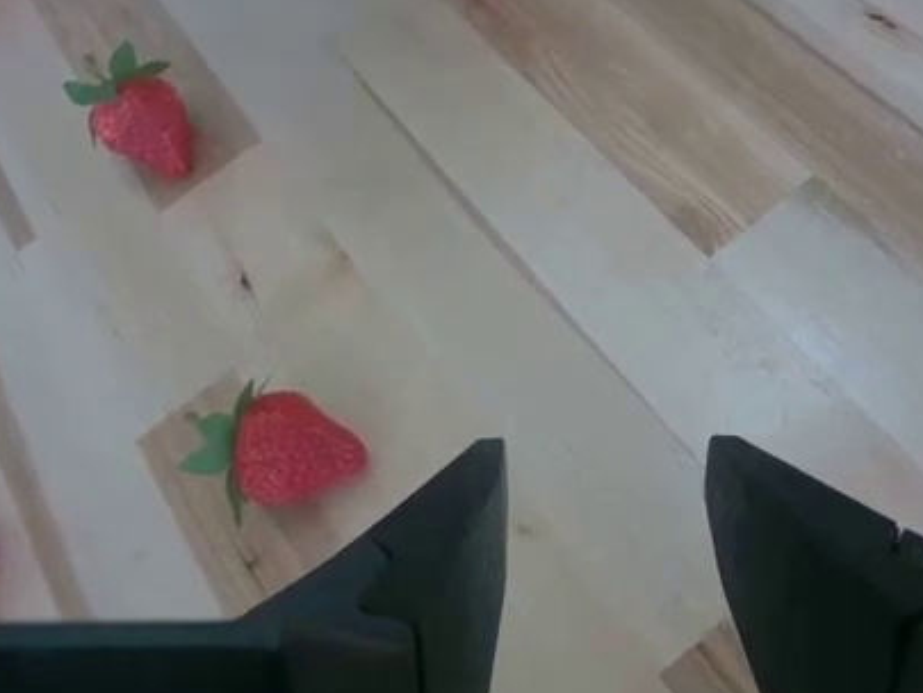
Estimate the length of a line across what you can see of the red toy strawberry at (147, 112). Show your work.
True size ≈ 3.3 cm
Endpoints: (92, 140), (178, 97)
Size in the image = √((178 − 92)² + (140 − 97)²) = 96 px
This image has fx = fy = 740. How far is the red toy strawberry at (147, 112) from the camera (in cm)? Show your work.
Distance from the camera = focal length × true size / size in the image = 740 × 3.3 / 96 = 25.4 cm
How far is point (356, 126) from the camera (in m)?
0.270
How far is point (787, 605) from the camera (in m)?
0.079
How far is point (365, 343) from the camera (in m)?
0.237
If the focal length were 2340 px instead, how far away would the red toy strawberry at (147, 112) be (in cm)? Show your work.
Distance from the camera = focal length × true size / size in the image = 2340 × 3.3 / 96 = 80.4 cm
